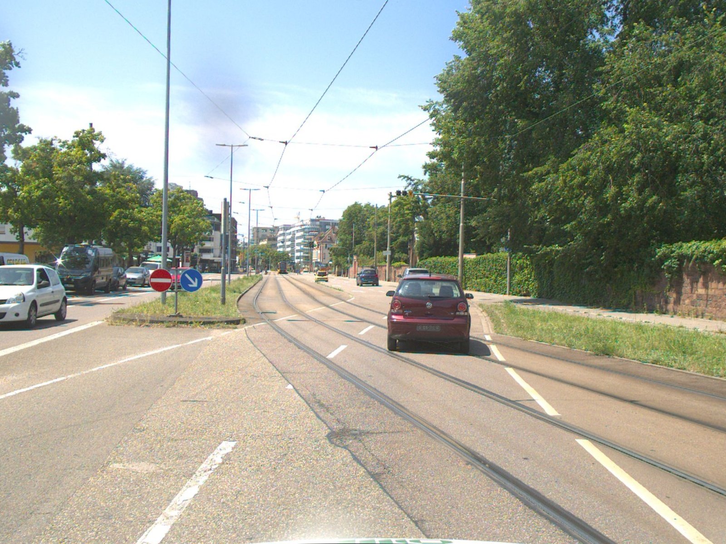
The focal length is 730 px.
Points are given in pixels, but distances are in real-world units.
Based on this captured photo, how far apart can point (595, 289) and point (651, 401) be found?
2455 cm

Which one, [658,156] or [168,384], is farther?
[658,156]

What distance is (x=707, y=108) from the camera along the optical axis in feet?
89.4

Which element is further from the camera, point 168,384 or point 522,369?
point 522,369

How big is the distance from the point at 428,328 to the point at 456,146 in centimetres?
2161

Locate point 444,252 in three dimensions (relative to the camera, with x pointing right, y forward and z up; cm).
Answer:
(794, 7134, 181)

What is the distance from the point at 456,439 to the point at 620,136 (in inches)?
928

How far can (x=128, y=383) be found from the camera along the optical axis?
9.33 meters

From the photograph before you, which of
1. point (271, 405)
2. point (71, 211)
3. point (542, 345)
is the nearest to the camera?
point (271, 405)

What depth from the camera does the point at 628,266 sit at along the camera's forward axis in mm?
29296

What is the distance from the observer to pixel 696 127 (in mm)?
27136

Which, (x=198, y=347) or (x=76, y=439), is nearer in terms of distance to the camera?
(x=76, y=439)

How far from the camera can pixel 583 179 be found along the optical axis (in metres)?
27.9

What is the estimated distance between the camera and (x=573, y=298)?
3431 cm

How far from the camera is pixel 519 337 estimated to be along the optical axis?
17.2 meters

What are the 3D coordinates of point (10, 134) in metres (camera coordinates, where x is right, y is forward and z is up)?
(-15.03, 31.06, 5.60)

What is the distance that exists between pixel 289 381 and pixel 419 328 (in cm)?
421

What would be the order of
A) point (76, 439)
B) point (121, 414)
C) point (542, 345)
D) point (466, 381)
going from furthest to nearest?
point (542, 345)
point (466, 381)
point (121, 414)
point (76, 439)

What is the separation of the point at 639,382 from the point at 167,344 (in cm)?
853

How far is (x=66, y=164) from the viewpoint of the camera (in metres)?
38.3

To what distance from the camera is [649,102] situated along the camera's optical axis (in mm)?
29782

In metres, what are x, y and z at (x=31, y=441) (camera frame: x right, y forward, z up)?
(-2.80, 6.17, -1.37)

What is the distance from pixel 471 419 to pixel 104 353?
733 centimetres
